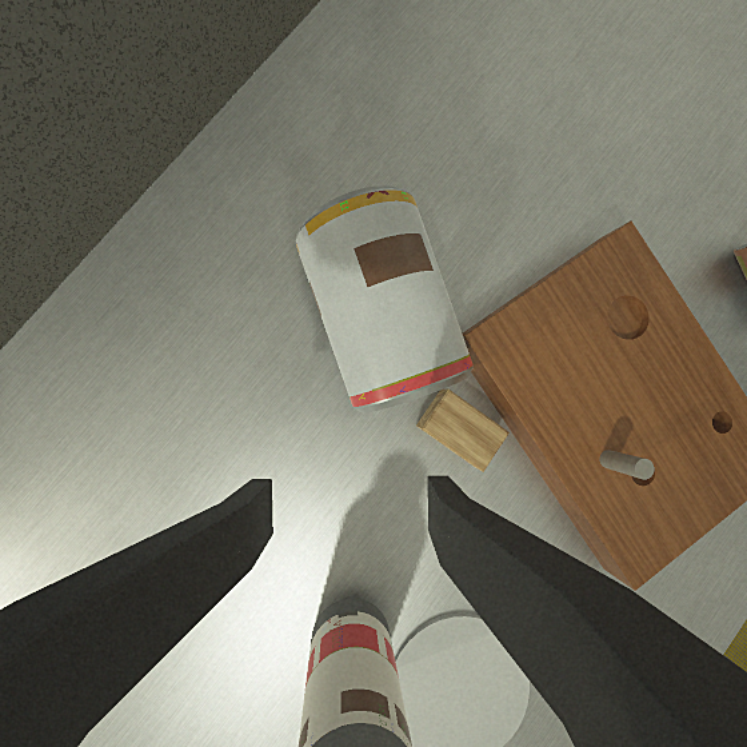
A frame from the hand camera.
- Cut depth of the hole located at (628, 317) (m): 0.006
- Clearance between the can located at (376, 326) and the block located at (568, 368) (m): 0.007
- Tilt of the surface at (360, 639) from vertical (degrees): 0
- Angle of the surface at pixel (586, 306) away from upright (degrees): 90
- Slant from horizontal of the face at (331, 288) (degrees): 49
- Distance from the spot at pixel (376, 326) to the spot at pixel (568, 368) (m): 0.136
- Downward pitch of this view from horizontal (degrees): 85
